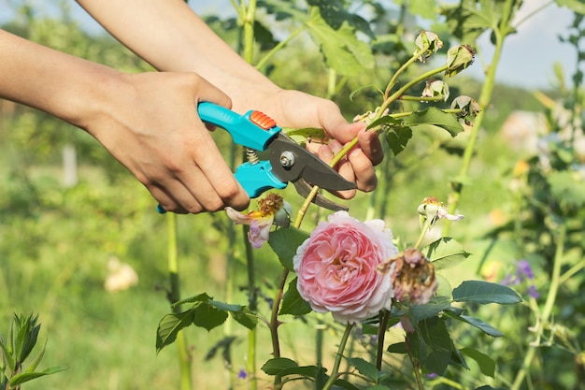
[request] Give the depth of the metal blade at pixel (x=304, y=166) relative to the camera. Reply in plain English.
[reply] The distance between the lens and the metal blade at pixel (x=304, y=166) is 0.801 metres.
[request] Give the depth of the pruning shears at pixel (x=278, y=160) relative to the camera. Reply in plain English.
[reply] The distance between the lens and the pruning shears at pixel (x=278, y=160) is 0.817 metres.
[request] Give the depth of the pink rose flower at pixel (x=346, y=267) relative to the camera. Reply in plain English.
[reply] The distance between the lens and the pink rose flower at pixel (x=346, y=267) is 0.689 metres.
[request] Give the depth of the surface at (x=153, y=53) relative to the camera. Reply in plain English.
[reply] The distance between the lens and the surface at (x=153, y=53) is 1.009 metres.
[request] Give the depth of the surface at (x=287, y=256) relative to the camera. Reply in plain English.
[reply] The distance between the lens and the surface at (x=287, y=256) is 0.714 metres.
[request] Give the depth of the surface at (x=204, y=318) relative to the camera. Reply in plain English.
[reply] The distance between the lens and the surface at (x=204, y=318) is 0.769 metres.
